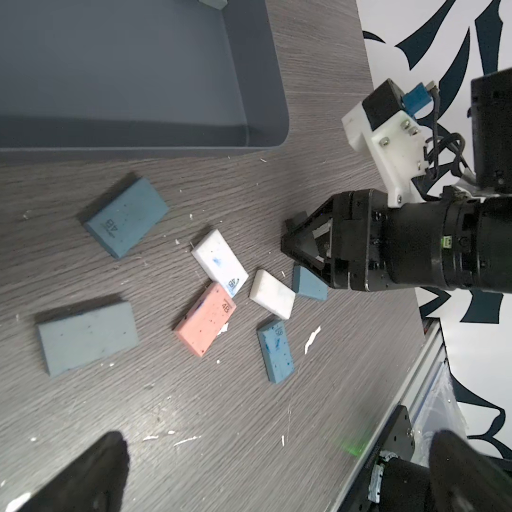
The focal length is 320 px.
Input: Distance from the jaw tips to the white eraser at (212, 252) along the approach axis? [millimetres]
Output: 150mm along the approach axis.
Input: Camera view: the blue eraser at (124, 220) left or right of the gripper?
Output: left
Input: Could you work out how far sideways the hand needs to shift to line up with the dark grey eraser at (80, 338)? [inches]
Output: It comes to 3.9in to the left.
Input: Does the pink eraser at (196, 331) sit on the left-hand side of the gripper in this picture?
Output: yep
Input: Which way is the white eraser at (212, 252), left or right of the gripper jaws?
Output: The white eraser at (212, 252)? left.
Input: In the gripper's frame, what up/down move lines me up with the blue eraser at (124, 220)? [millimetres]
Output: The gripper should go 30mm up.
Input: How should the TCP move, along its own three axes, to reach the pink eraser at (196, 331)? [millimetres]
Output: The gripper should go 52mm to the left, 42mm down and 113mm forward.
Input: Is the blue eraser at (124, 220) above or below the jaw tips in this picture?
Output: The blue eraser at (124, 220) appears above the jaw tips in the picture.
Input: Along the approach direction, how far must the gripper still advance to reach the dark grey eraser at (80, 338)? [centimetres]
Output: That'd be 6.9cm.
